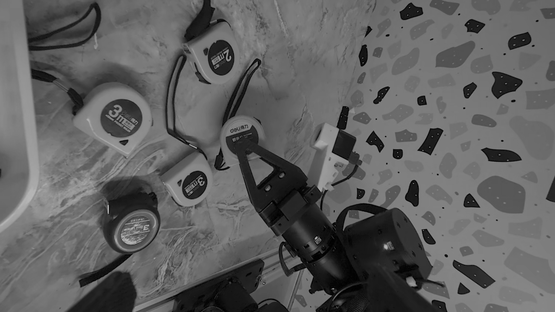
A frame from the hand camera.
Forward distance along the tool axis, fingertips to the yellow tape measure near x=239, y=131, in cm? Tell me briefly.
I'd say 22.4 centimeters.
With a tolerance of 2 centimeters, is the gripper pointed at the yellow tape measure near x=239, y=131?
no
